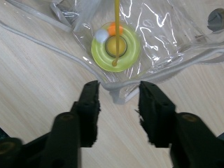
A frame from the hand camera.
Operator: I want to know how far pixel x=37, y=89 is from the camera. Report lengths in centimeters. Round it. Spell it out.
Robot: Thirty-one centimetres
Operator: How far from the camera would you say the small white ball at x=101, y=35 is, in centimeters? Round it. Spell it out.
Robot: Twenty-seven centimetres
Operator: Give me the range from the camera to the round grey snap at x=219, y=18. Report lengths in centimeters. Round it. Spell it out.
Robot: Thirty-three centimetres
